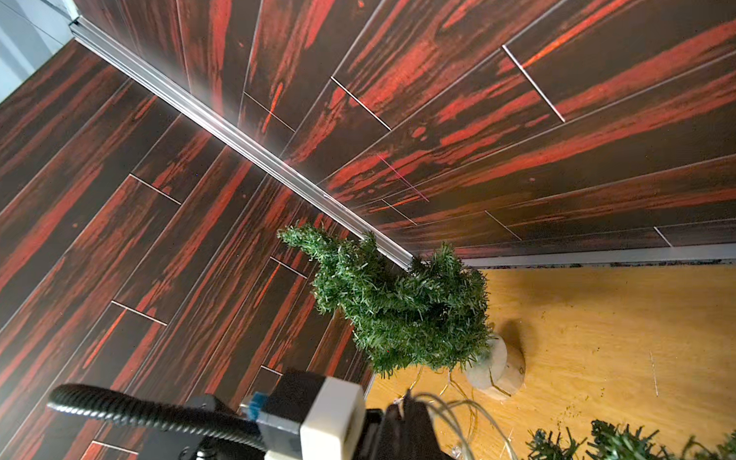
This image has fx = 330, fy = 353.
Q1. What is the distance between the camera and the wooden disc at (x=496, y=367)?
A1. 52 cm

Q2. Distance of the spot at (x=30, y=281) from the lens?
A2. 71 cm

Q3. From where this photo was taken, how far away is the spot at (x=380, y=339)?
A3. 44 cm

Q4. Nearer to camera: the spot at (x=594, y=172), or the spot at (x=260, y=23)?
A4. The spot at (x=594, y=172)

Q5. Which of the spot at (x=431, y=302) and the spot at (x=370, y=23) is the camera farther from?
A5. The spot at (x=431, y=302)

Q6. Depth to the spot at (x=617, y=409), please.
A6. 39 cm

